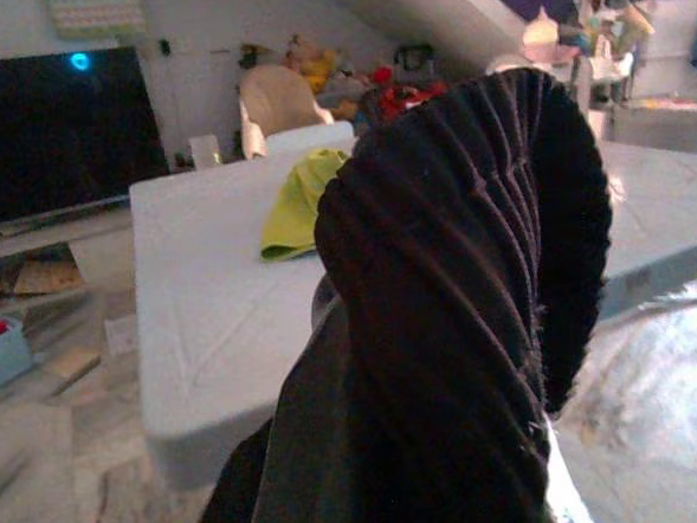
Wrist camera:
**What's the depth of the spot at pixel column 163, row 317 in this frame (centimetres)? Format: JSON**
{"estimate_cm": 40.3}

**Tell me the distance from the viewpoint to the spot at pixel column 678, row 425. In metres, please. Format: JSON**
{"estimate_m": 1.159}

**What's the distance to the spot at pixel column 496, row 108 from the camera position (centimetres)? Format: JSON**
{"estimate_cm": 7.1}

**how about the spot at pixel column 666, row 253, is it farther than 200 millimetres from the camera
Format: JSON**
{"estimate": true}

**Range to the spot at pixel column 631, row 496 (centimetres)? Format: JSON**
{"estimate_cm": 100.5}

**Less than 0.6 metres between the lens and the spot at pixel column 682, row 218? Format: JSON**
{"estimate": true}

